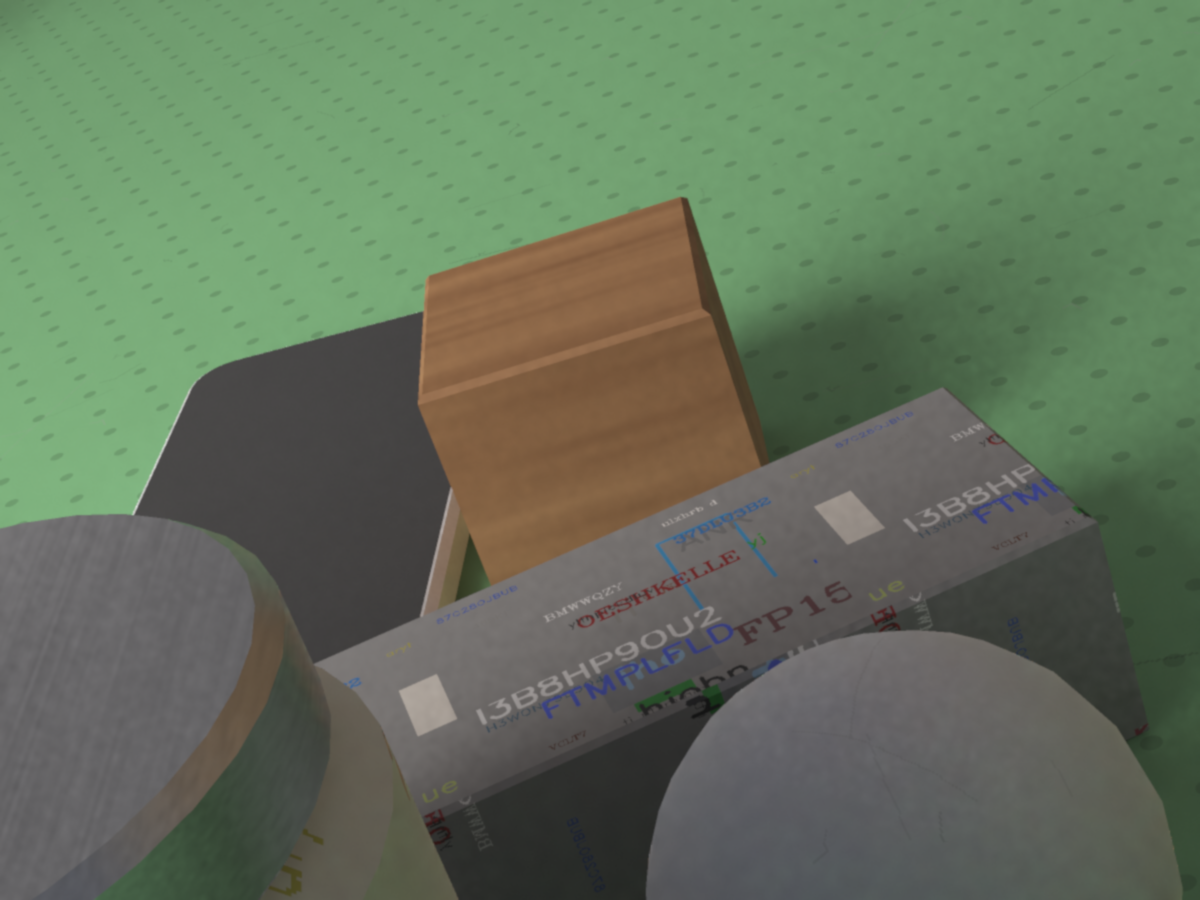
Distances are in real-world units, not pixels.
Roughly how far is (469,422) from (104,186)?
1.050ft

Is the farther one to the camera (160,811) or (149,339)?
(149,339)

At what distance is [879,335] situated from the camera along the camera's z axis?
421 mm

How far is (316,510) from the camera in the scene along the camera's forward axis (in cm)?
41.3

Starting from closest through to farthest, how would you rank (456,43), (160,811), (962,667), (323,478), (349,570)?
(160,811), (962,667), (349,570), (323,478), (456,43)

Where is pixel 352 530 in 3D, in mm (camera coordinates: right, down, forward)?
(-43, 14, 402)

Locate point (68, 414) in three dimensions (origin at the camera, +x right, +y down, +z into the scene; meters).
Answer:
(-0.118, -0.008, 0.509)

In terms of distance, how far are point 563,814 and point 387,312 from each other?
0.237 meters

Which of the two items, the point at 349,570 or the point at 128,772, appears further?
the point at 349,570

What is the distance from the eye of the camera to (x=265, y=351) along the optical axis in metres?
0.504

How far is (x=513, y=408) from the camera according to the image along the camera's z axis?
1.148 ft

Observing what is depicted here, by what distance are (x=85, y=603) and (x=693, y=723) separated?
3.75 inches

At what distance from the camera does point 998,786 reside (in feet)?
0.735

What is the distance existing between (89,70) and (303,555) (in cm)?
39.4

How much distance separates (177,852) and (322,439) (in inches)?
10.39

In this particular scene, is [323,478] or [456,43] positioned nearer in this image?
[323,478]

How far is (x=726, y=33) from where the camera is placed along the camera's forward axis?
587 millimetres

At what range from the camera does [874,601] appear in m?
0.285

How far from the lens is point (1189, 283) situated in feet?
1.317

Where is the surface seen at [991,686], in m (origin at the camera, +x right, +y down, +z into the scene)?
(0.040, 0.024, 0.233)

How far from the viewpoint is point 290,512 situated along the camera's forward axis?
0.416m

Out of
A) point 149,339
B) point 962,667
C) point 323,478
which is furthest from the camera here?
point 149,339

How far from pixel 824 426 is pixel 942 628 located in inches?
4.56
